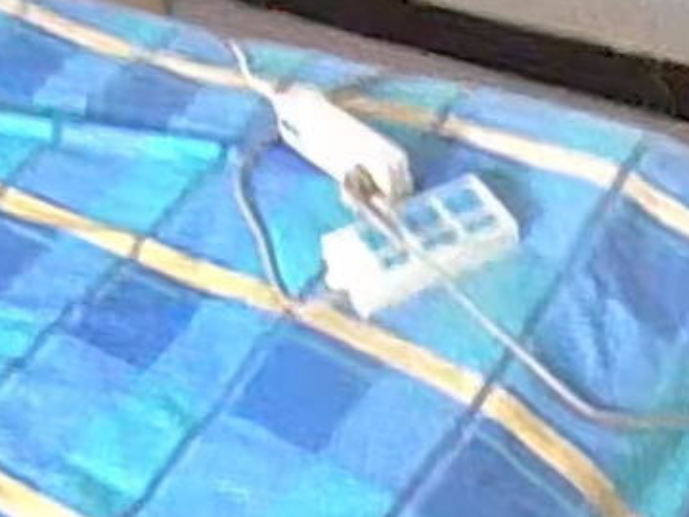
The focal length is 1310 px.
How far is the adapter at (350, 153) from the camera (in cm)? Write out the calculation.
Opposite edges: (269, 96), (413, 191)
Real size ≈ 15.9 cm
Apparent size = √((413 - 269)² + (191 - 96)²) = 173 px
Depth = focal length × real size / apparent size = 1310 × 15.9 / 173 = 120.4 cm
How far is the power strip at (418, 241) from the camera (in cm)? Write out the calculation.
Opposite edges: (326, 286), (506, 206)
Real size ≈ 16.4 cm
Apparent size = √((506 - 326)² + (286 - 206)²) = 197 px
Depth = focal length × real size / apparent size = 1310 × 16.4 / 197 = 109.1 cm
